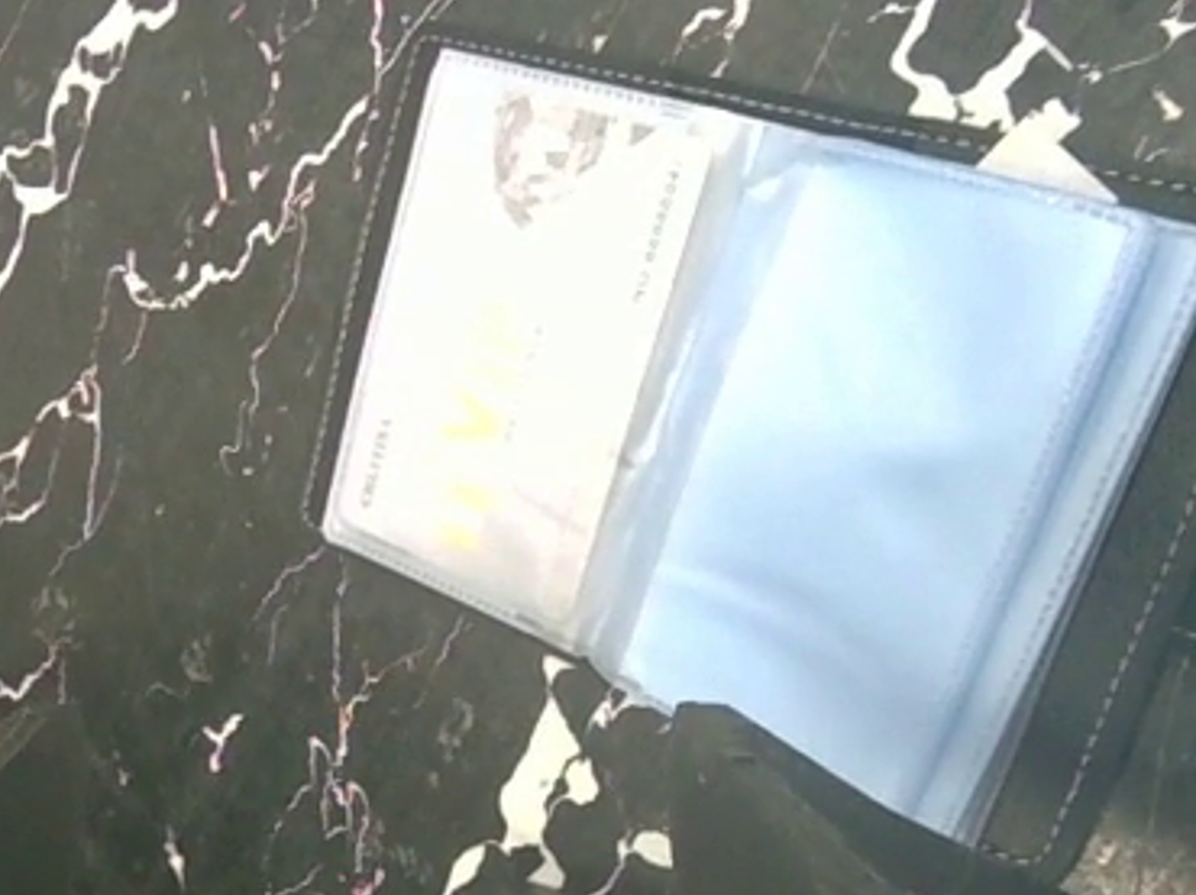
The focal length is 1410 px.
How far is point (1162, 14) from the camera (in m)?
0.194
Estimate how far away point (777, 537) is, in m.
0.220
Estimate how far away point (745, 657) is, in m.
0.224
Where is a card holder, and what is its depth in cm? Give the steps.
Position in the image: (858, 357)
Endpoints: (649, 699), (886, 122)
Apparent span = sqrt((886 - 649)^2 + (699 - 122)^2) = 624 px
Actual span: about 9.9 cm
Distance from the camera = focal length * actual span / apparent span = 1410 * 9.9 / 624 = 22.4 cm
